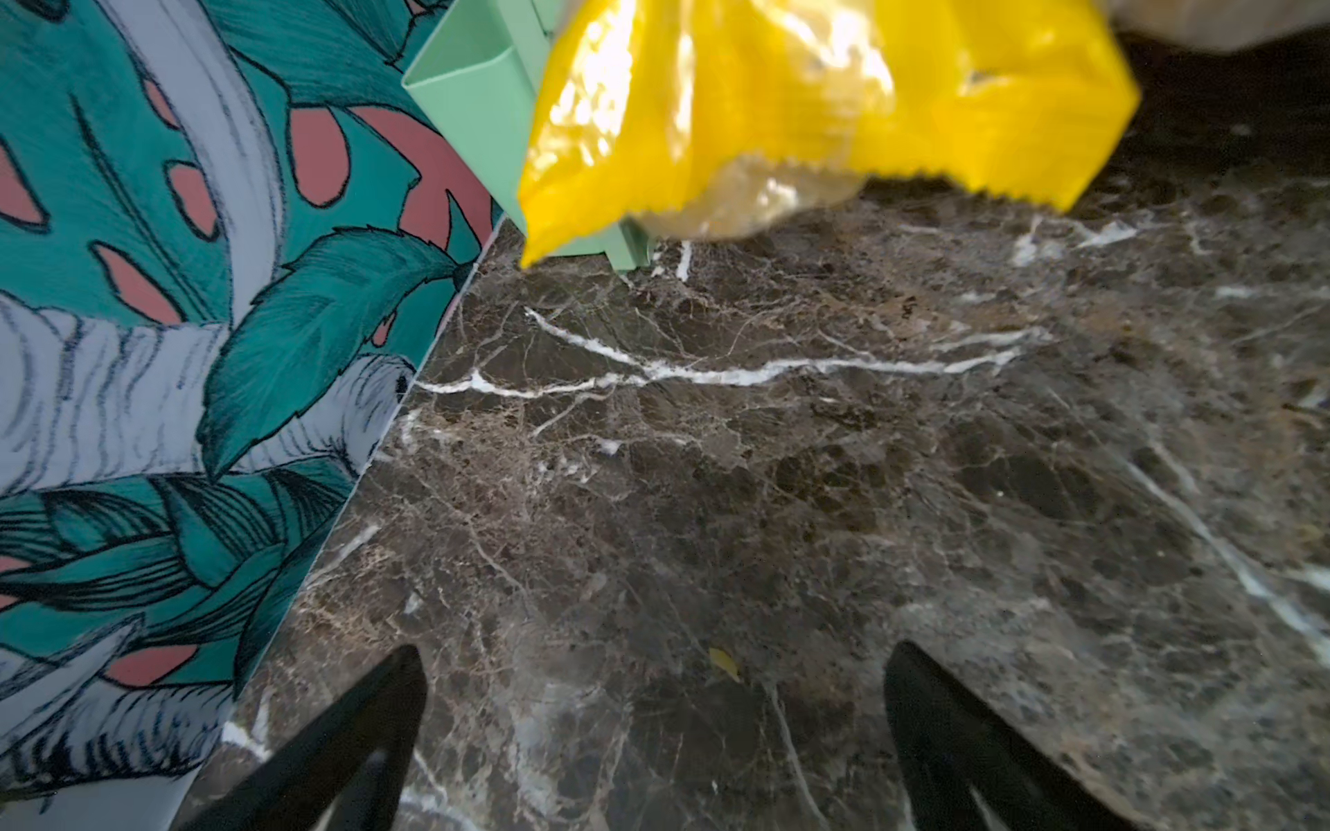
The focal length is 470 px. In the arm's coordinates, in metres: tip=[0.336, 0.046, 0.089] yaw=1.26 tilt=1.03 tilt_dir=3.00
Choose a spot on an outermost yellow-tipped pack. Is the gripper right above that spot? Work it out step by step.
Outermost yellow-tipped pack: pixel (722, 113)
Going straight down, the gripper lands at: (709, 683)
Offset right in the image ≈ 0.028 m
Offset up in the image ≈ 0.055 m
Image right, in the arm's axes = (cos(yaw), sin(yaw)) = (cos(1.26), sin(1.26)) = (0.306, 0.952)
Image up, in the arm's axes = (-sin(yaw), cos(yaw)) = (-0.952, 0.306)
Move = offset right × image right + offset up × image up = 0.028 × (0.306, 0.952) + 0.055 × (-0.952, 0.306) = (-0.044, 0.043) m
New position = tip + move = (0.336, 0.046) + (-0.044, 0.043) = (0.292, 0.089) m
Distance to move = √((-0.044)² + 0.043²) = 0.062 m
Lined up (within 0.02 m)? 0.062 ≥ 0.02, so no
